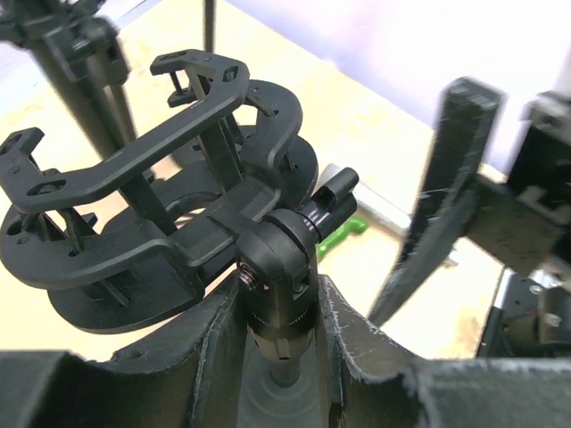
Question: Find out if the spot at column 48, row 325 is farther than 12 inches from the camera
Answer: yes

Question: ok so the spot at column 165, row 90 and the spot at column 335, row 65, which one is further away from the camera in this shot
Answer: the spot at column 335, row 65

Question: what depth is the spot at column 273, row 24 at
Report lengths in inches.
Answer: 27.9 inches

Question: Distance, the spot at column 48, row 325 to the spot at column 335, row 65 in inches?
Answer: 23.4 inches

